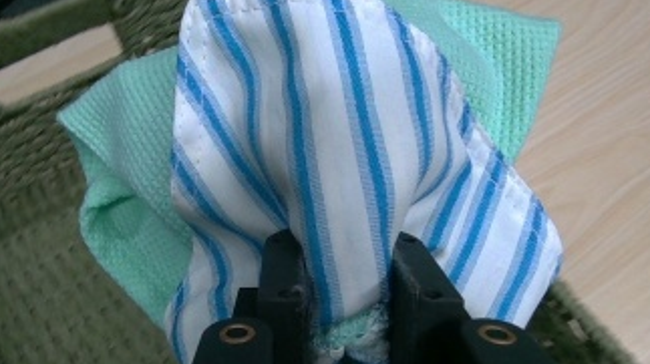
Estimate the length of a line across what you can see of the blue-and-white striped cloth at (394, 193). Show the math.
True span ≈ 9.8 cm
Opposite edges: (171, 184), (535, 200)
Apparent span = √((535 - 171)² + (200 - 184)²) = 364 px
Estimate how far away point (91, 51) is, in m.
0.369
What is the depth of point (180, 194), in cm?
10.8
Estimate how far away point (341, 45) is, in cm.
8.6
